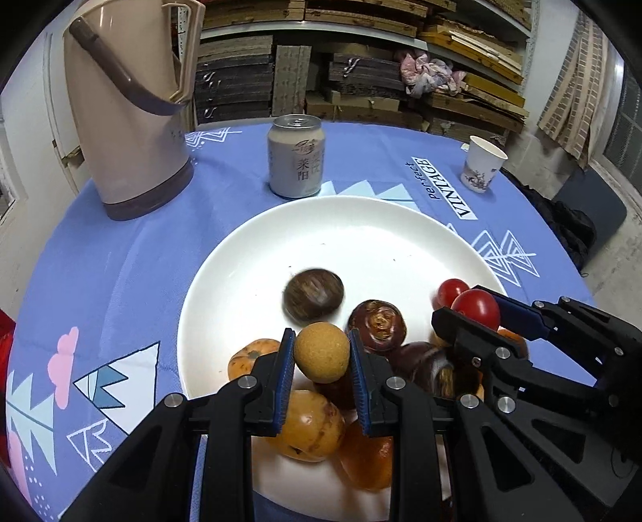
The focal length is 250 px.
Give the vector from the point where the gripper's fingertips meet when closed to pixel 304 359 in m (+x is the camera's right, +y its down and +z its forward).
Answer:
(-0.008, 0.004, -0.024)

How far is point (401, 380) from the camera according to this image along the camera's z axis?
0.08 m

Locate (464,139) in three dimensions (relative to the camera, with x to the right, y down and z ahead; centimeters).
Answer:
(80.4, -75.2, 107.3)

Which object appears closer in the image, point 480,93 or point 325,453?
point 325,453

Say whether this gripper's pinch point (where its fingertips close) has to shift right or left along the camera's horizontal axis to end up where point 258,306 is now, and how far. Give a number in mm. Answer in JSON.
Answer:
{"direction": "left", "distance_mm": 49}

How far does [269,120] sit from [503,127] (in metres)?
1.40

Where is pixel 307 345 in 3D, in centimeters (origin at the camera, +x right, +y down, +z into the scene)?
(-0.6, 3.2, 10.7)

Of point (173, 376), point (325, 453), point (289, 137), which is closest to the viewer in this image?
point (325, 453)

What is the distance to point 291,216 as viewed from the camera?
216 millimetres

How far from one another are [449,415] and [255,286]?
0.534 feet

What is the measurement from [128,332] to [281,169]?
226 mm

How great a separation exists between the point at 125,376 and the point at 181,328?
0.281ft

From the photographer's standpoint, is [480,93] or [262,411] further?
[480,93]

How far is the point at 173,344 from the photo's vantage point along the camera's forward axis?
16.4cm

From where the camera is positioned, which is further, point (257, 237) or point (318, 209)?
point (318, 209)

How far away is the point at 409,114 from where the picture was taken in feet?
3.44

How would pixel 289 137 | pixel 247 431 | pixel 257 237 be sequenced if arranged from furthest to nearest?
pixel 289 137, pixel 257 237, pixel 247 431

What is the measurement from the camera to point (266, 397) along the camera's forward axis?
7.4 centimetres

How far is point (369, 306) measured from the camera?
16.6cm

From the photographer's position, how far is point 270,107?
39.98 inches

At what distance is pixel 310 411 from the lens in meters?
0.10

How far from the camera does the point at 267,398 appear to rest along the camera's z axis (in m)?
0.07

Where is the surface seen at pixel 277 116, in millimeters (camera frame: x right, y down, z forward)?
(-225, -799, 1059)

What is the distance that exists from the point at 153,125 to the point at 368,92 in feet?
3.72

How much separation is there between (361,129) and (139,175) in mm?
421

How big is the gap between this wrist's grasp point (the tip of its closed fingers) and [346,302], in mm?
69

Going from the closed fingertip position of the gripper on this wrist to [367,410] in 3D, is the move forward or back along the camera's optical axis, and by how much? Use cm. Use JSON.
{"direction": "back", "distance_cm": 6.0}
